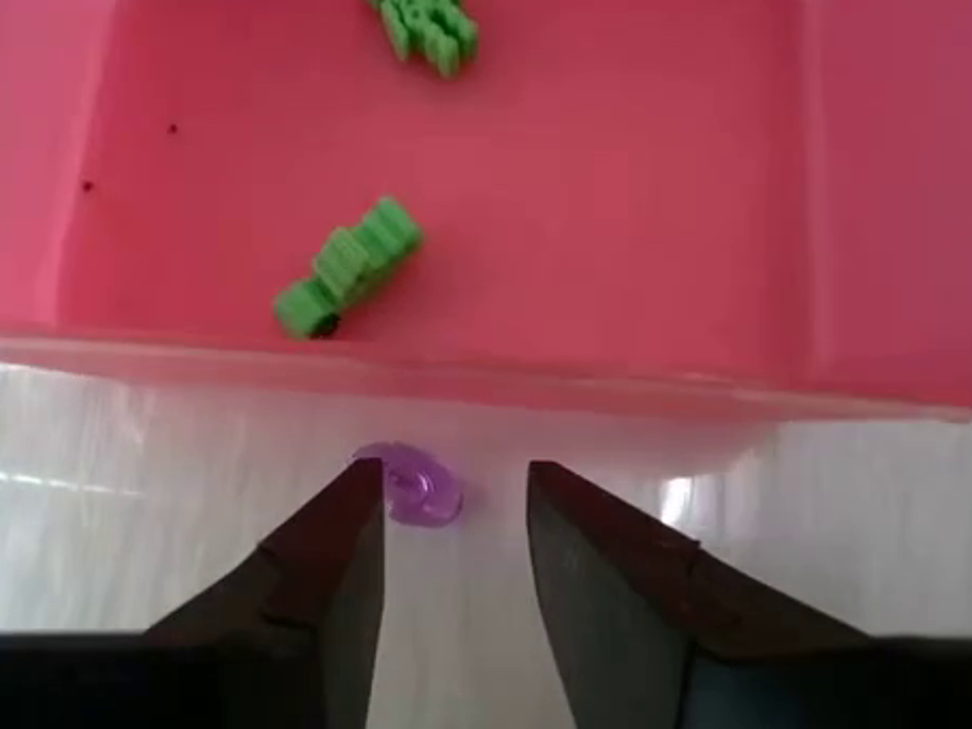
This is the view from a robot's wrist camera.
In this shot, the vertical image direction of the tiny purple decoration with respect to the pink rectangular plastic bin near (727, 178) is down.
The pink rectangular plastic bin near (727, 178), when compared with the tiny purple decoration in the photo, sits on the right.
